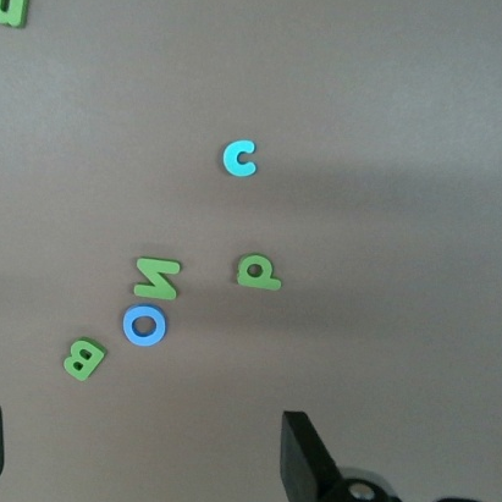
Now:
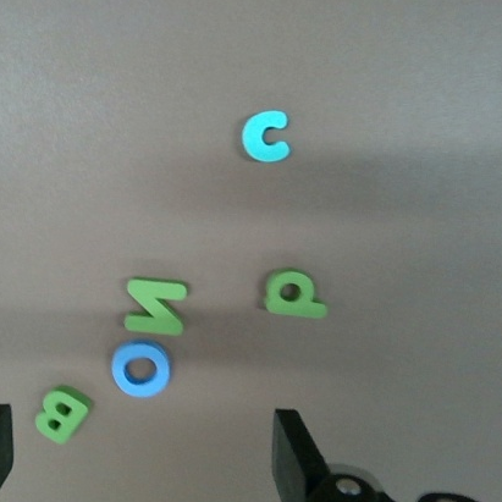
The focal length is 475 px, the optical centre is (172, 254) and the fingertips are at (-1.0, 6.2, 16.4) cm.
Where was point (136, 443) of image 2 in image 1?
[139, 382]
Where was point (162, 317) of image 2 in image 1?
[161, 286]
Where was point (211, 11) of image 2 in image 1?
[204, 68]
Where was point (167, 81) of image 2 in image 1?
[170, 116]
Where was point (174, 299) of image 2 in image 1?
[170, 274]
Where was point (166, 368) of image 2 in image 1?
[163, 324]
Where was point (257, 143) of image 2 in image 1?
[233, 162]
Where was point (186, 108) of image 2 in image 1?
[183, 135]
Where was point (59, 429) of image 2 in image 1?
[81, 369]
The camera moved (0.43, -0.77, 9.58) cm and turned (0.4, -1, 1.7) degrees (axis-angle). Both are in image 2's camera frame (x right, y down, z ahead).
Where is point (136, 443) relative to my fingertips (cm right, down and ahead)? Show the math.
In image 1: (139, 382)
Lens distortion: small
Without the rotation = (139, 382) rotated by (-0.4, 1, -1.7) degrees = (151, 386)
Disparity in y = 386 − 443 = -57 px
Pixels from centre = 386 − 254 = 132 px
Depth = (focal length × move down − pixels from centre × move ahead) / disparity = (475 × (-0.77) − 132 × 9.58) / (-57) = (-365.75 − 1264.56) / (-57) = -1630.31 / (-57) = 28.6 cm
Right of the camera = (x − centre x) × depth / focal length = (136 − 172) × 28.6 / 475 = -2.2 cm
Down from the camera = (y − centre y) × depth / focal length = (443 − 254) × 28.6 / 475 = 11.4 cm
Offset = (right, down, depth) − fingertips = (-2.2, 11.4, 28.6) − (-1.0, 6.2, 16.4) = (-1.2, 5.2, 12.2) cm
Between the fingers? no
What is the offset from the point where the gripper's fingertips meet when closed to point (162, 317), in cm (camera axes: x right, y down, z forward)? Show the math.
In image 1: (161, 286)
Lens distortion: small
Without the rotation = (161, 286) rotated by (-0.4, 1, -1.7) degrees = (170, 290)
Disparity in y = 290 − 317 = -27 px
Pixels from centre = 290 − 254 = 36 px
Depth = (focal length × move down − pixels from centre × move ahead) / disparity = (475 × (-0.77) − 36 × 9.58) / (-27) = (-365.75 − 344.88) / (-27) = -710.63 / (-27) = 26.3 cm
Right of the camera = (x − centre x) × depth / focal length = (162 − 172) × 26.3 / 475 = -0.6 cm
Down from the camera = (y − centre y) × depth / focal length = (317 − 254) × 26.3 / 475 = 3.5 cm
Offset = (right, down, depth) − fingertips = (-0.6, 3.5, 26.3) − (-1.0, 6.2, 16.4) = (0.4, -2.7, 9.9) cm
Between the fingers? no
